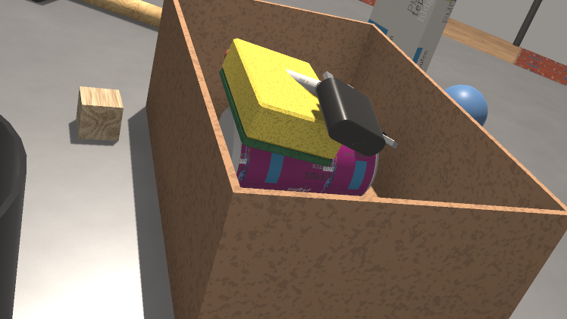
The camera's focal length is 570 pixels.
What's the z-distance of the sponge near (x=275, y=104) from the camera? Use centimetres. Leave out the unit.
37.8

How far does pixel (x=431, y=53) lie from the point of view of this shot? Use centimetres. Leave out the unit.
68.0

Ranking the plug near (x=349, y=117) and the block near (x=98, y=114) by distance from the camera, which comes out farther?
block

Distance of pixel (x=420, y=4) from the lens? Use centimetres. Leave out the unit.
64.7

